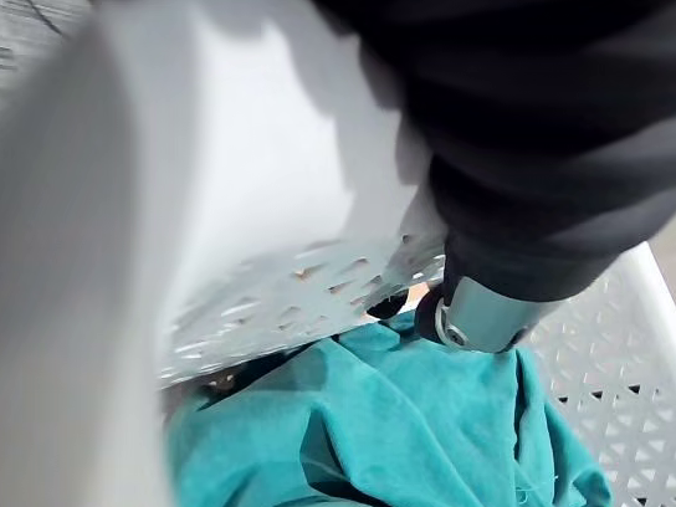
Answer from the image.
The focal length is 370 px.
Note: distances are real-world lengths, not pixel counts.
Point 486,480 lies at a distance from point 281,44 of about 142 mm.
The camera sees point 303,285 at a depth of 76 mm.
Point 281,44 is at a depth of 50 mm.
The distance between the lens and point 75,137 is 53 mm.
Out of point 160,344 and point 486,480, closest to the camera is point 160,344.
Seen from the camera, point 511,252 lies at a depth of 63 mm.
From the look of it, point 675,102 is 44 mm from the camera.
